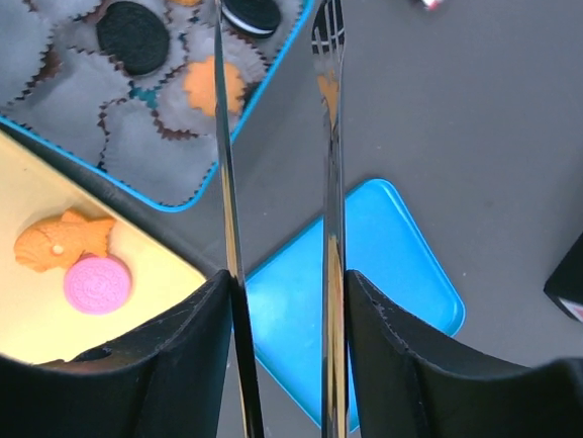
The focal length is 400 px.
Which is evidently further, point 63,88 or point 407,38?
point 407,38

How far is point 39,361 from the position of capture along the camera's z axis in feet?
0.94

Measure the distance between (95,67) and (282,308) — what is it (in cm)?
22.8

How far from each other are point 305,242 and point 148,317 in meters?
0.14

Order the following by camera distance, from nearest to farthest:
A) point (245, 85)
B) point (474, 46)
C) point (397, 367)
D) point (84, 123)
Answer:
1. point (397, 367)
2. point (84, 123)
3. point (245, 85)
4. point (474, 46)

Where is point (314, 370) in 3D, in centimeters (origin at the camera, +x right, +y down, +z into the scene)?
(2.1, 13.9, 36.0)

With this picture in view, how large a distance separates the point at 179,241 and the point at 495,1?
36.5cm

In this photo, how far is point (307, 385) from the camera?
0.36m

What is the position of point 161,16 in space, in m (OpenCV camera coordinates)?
(-0.089, -0.138, 0.271)

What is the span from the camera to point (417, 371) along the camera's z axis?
0.210 ft

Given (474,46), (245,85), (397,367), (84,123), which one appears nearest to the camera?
(397,367)

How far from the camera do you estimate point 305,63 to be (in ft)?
1.06

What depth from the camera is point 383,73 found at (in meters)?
0.34

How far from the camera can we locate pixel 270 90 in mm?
317

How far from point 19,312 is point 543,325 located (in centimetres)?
51.7

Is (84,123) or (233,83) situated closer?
(84,123)

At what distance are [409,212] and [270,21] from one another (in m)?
0.20

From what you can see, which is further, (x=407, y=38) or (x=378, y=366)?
(x=407, y=38)

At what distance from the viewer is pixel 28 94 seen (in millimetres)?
241

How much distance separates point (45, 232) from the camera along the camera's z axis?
0.26 m

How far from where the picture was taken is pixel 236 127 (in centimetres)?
27.3

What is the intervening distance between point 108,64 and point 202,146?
0.08 m

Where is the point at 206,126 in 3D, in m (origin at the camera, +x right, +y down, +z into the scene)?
(-0.060, -0.066, 0.284)
